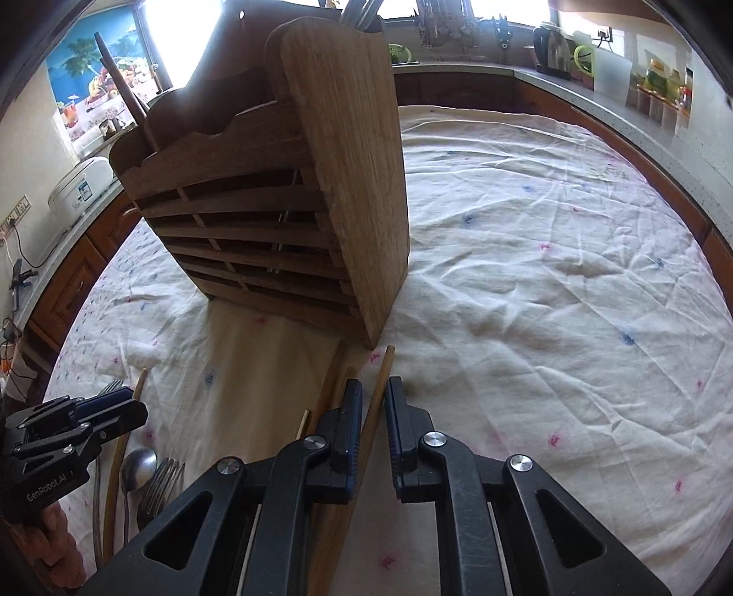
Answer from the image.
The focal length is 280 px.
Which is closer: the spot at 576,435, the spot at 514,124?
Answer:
the spot at 576,435
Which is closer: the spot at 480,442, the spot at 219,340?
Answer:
the spot at 480,442
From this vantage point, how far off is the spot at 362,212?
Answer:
about 0.094 metres
